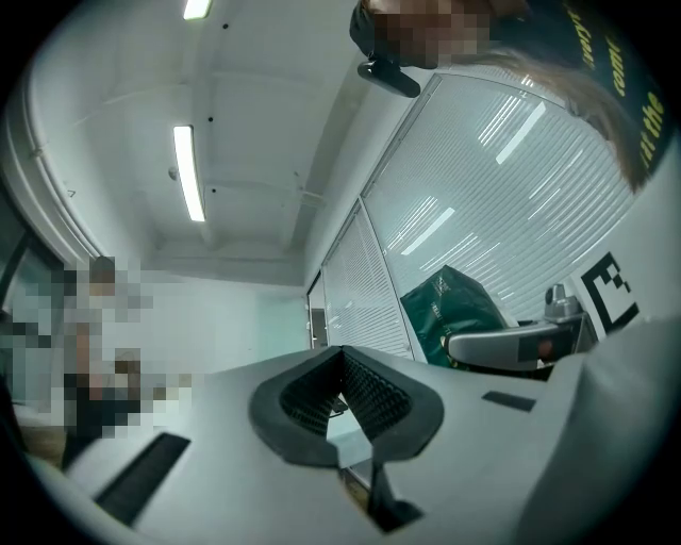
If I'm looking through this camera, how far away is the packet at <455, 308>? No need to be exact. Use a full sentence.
Looking through the camera, the packet at <455, 308> is about 16 cm away.
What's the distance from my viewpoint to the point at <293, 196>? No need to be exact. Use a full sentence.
The point at <293, 196> has a depth from the camera of 223 cm.
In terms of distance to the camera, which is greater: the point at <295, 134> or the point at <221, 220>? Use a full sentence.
Of the point at <295, 134> and the point at <221, 220>, the camera is farther from the point at <221, 220>.
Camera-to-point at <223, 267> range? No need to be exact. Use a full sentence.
From the viewpoint of this photo, the point at <223, 267> is 260 cm away.
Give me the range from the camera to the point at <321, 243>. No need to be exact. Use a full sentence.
In this image, the depth of the point at <321, 243> is roughly 217 cm.
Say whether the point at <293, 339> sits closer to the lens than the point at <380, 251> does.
No
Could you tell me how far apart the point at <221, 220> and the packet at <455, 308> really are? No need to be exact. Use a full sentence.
The segment joining the point at <221, 220> and the packet at <455, 308> has a length of 316 cm.
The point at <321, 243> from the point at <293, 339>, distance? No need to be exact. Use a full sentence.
The direct distance between the point at <321, 243> and the point at <293, 339> works out to 156 cm.
